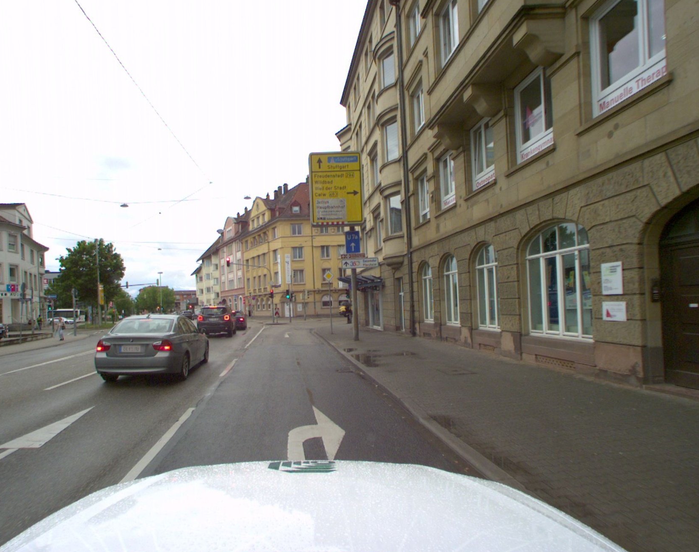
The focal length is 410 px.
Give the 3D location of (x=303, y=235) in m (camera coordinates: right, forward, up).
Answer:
(-6.81, 57.40, 5.47)

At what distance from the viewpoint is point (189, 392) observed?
7.03 m

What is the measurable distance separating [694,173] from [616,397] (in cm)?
306

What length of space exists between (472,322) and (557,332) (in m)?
3.40

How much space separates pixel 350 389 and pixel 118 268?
48306 mm

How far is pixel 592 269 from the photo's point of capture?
301 inches

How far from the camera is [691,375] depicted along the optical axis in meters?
6.29

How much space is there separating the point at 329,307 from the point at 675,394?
51.9 metres

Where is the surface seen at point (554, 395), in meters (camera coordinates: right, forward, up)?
(3.04, 6.56, -1.80)

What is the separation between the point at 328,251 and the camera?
5830 cm

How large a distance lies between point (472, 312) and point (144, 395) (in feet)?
29.5

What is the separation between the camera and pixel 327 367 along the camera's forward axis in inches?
415

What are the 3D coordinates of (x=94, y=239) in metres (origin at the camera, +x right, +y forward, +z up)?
(-31.21, 46.70, 4.46)

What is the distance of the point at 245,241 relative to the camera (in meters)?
69.5

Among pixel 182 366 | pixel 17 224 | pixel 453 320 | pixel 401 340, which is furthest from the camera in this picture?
pixel 17 224

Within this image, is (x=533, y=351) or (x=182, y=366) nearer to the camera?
(x=182, y=366)

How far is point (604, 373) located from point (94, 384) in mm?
9375

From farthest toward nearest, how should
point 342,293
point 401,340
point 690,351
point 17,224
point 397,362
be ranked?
point 342,293, point 17,224, point 401,340, point 397,362, point 690,351

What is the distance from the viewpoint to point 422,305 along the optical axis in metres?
16.6

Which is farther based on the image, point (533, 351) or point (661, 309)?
point (533, 351)

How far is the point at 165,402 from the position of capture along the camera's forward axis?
21.5 feet

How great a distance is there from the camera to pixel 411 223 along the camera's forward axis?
17.3 meters
